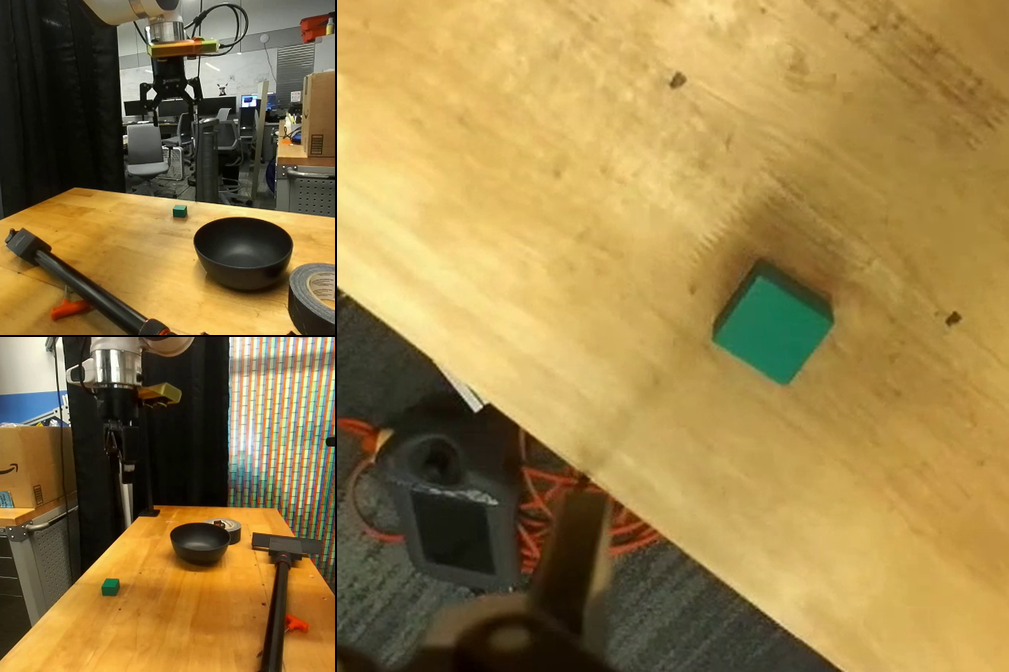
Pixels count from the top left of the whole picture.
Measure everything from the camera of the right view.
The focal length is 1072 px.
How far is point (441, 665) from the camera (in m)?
0.115
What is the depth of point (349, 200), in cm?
41.3
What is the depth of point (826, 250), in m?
0.409
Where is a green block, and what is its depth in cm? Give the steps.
Pixel: (771, 328)
Opposite edges: (731, 295), (816, 350)
Apparent size = √((816 − 731)² + (350 − 295)²) = 101 px
True size ≈ 3.8 cm
Depth = focal length × true size ÷ apparent size = 1072 × 3.8 ÷ 101 = 40.3 cm
